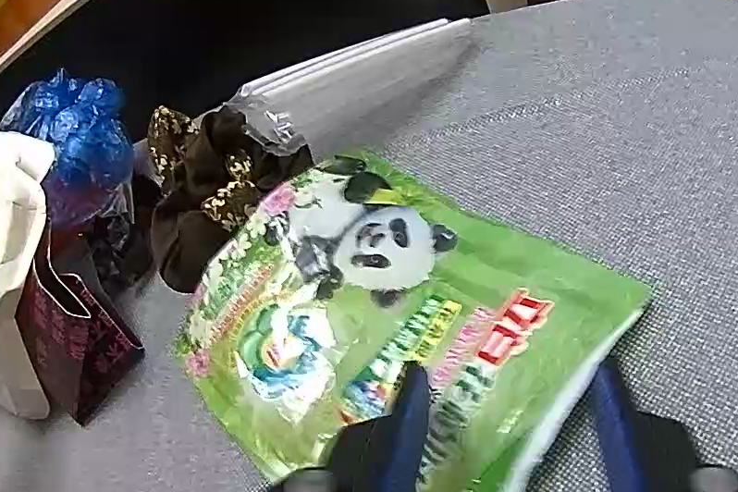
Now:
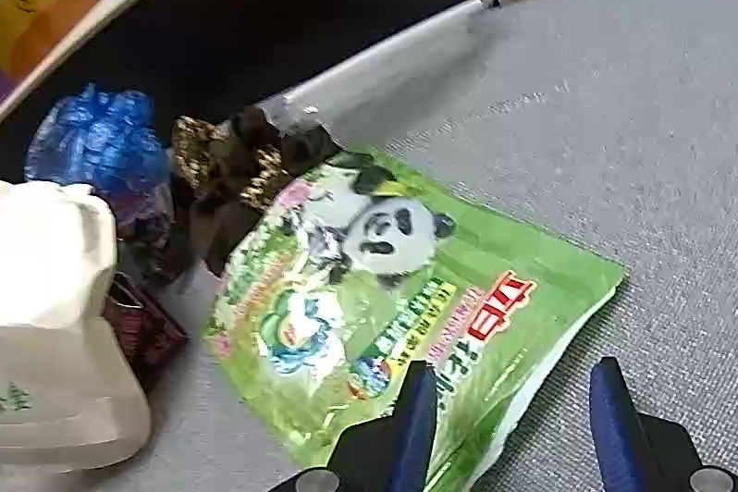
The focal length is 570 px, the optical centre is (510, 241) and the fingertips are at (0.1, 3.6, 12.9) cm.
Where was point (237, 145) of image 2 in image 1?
[205, 147]
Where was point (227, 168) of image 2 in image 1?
[192, 172]
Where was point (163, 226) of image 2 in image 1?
[123, 225]
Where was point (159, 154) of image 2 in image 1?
[124, 148]
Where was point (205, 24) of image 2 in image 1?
[182, 14]
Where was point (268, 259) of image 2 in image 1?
[250, 270]
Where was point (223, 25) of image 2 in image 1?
[200, 16]
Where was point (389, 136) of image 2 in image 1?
[371, 145]
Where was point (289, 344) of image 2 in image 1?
[272, 365]
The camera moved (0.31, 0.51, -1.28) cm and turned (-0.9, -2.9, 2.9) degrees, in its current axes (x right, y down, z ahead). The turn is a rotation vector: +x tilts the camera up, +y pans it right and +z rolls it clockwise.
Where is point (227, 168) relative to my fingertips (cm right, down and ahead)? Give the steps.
Match in image 1: (192, 172)
Lens distortion: too large to triangulate
Estimated depth ≈ 19.0 cm
Right of the camera ≈ -10.4 cm
Down from the camera ≈ -2.7 cm
From the fingertips = (right, down, depth) - fingertips = (-10.4, -2.7, 19.0) - (0.1, 3.6, 12.9) = (-10.5, -6.3, 6.1) cm
Would closing now pinch that exact spot? no
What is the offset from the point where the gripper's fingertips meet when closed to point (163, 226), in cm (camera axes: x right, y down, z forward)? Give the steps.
Match in image 1: (123, 225)
Lens distortion: too large to triangulate
Estimated depth ≈ 21.8 cm
Right of the camera ≈ -15.4 cm
Down from the camera ≈ -0.7 cm
From the fingertips = (right, down, depth) - fingertips = (-15.4, -0.7, 21.8) - (0.1, 3.6, 12.9) = (-15.5, -4.3, 8.9) cm
Would closing now pinch that exact spot? no
